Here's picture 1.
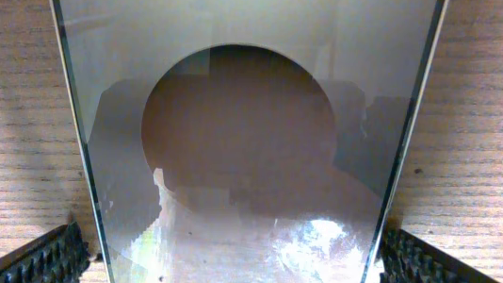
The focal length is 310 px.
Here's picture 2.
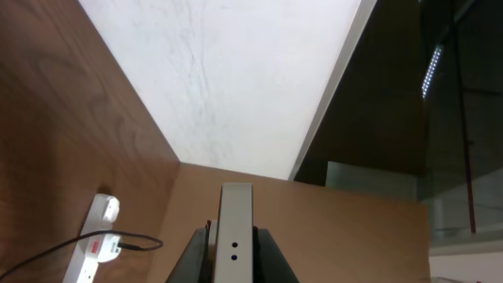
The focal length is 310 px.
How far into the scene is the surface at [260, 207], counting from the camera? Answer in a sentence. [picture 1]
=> The depth of the surface at [260, 207] is 87mm.
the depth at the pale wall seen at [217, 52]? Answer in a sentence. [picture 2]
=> The range from the camera to the pale wall seen at [217, 52] is 447mm.
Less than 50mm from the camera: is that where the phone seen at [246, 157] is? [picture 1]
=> No
